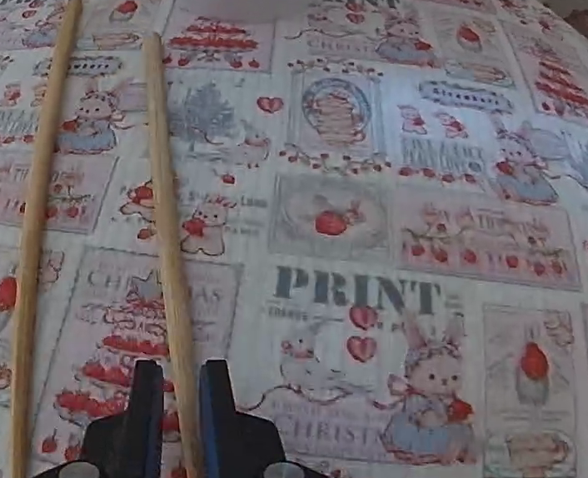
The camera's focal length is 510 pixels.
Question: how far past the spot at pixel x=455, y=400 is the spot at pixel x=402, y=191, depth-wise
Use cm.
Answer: 3.9 cm

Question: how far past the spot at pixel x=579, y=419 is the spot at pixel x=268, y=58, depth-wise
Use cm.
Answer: 7.6 cm

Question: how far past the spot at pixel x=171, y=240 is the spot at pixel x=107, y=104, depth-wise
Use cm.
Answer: 3.4 cm

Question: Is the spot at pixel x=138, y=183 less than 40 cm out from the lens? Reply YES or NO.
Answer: YES

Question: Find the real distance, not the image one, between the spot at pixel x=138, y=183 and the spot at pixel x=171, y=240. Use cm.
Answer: 3.0 cm

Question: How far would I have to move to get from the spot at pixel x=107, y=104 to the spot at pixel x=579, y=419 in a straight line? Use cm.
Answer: 21.6 cm

